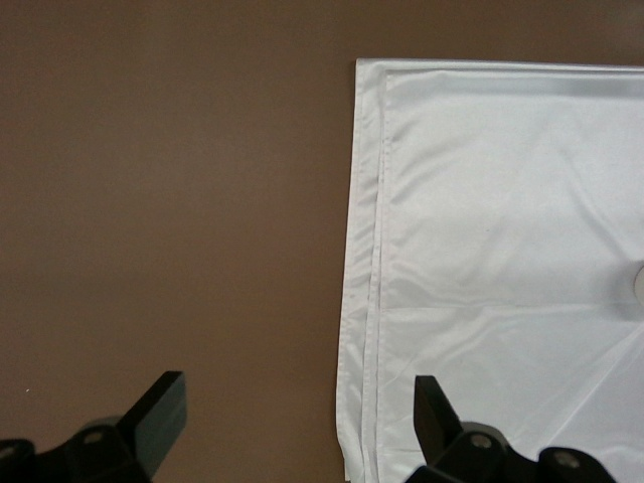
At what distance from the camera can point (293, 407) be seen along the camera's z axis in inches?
25.23

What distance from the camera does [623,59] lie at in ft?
1.821

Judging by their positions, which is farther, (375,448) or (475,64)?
(375,448)

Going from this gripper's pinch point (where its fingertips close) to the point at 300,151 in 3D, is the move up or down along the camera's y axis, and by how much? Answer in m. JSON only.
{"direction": "up", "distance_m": 0.204}

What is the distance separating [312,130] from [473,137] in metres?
0.238

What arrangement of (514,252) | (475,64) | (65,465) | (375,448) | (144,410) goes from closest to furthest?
1. (65,465)
2. (144,410)
3. (475,64)
4. (514,252)
5. (375,448)

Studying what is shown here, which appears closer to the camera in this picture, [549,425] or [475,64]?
[475,64]

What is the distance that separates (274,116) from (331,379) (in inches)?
16.65

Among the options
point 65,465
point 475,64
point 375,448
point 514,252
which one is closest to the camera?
point 65,465

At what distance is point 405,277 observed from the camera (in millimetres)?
606

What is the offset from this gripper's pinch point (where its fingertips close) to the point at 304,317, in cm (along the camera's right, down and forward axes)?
(-2.3, 5.1, 45.6)

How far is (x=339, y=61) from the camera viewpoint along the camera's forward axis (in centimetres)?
56.6

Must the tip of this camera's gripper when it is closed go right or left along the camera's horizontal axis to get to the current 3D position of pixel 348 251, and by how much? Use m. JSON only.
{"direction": "right", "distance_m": 0.047}

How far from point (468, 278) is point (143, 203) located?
20.33 inches

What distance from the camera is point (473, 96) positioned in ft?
1.856

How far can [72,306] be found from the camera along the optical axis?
62.5 cm

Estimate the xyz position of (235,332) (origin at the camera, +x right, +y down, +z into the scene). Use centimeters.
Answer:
(-14.3, 13.9, 62.6)

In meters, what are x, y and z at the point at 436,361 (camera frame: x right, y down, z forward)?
(0.178, 0.186, 0.624)

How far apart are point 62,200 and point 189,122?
23.6 centimetres

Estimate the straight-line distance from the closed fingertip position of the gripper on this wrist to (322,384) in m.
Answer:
0.498

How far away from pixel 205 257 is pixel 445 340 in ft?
1.314

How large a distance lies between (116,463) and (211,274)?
53.7cm

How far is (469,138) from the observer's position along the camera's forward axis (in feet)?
1.885

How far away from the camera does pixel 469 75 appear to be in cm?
56.1

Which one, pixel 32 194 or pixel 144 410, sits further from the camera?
pixel 32 194

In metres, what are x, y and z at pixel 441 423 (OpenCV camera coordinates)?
(0.035, 0.053, 0.116)

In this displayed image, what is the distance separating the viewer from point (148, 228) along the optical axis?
1.988 feet
